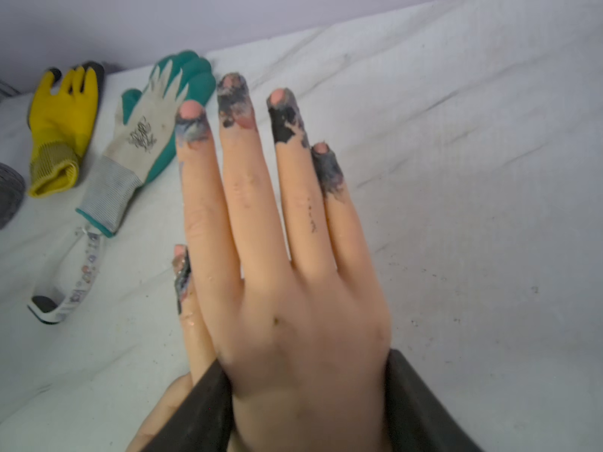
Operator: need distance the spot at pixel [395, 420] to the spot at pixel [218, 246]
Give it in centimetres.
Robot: About 7.5 cm, straight-line.
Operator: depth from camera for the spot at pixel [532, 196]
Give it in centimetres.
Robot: I'd say 16.6 cm.
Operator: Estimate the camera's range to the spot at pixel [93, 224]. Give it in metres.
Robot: 0.283 m from the camera.
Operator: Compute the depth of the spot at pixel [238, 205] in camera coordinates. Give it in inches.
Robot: Maybe 3.5 in.
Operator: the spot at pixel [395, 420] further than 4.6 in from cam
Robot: Nope.
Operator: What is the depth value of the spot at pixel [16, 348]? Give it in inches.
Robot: It's about 11.3 in away.
